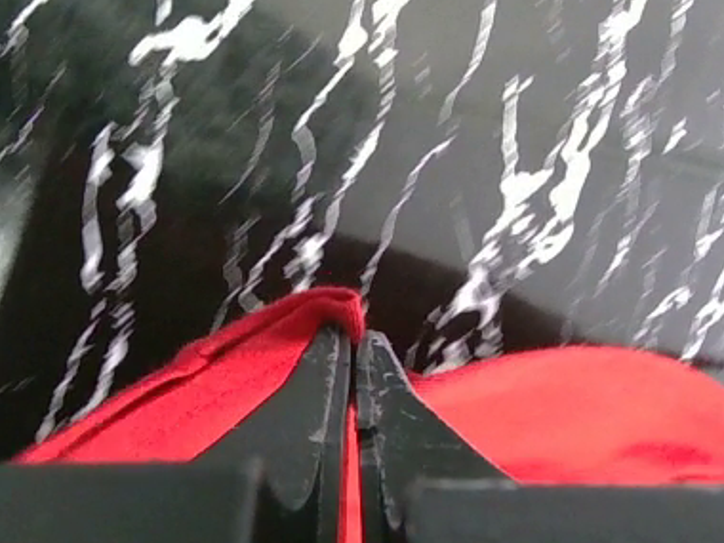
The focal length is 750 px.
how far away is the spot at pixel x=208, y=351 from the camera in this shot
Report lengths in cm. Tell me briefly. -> 22.4cm, roughly.
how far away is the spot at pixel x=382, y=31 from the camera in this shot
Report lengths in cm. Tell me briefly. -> 23.7cm, roughly.
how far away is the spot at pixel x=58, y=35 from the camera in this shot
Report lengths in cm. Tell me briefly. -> 17.8cm, roughly.
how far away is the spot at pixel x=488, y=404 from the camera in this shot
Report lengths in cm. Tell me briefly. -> 31.5cm, roughly.
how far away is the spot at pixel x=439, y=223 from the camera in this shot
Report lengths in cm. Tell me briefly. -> 28.3cm, roughly.
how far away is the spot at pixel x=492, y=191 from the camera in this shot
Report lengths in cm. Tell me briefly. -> 29.7cm, roughly.
